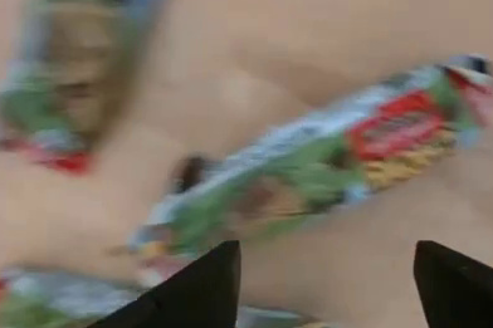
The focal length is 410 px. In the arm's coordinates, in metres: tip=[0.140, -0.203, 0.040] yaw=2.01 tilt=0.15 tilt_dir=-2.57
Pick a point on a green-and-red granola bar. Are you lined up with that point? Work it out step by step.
Green-and-red granola bar: at (318, 158)
Going straight down, the gripper lands at: (322, 217)
Offset right in the image ≈ -0.001 m
Offset up in the image ≈ 0.021 m
Image right, in the arm's axes = (cos(yaw), sin(yaw)) = (cos(2.01), sin(2.01)) = (-0.425, 0.905)
Image up, in the arm's axes = (-sin(yaw), cos(yaw)) = (-0.905, -0.425)
Move = offset right × image right + offset up × image up = -0.001 × (-0.425, 0.905) + 0.021 × (-0.905, -0.425) = (-0.019, -0.010) m
New position = tip + move = (0.140, -0.203) + (-0.019, -0.010) = (0.121, -0.213) m
Distance to move = √((-0.019)² + (-0.010)²) = 0.021 m
Lined up (within 0.02 m)? 0.021 ≥ 0.02, so no
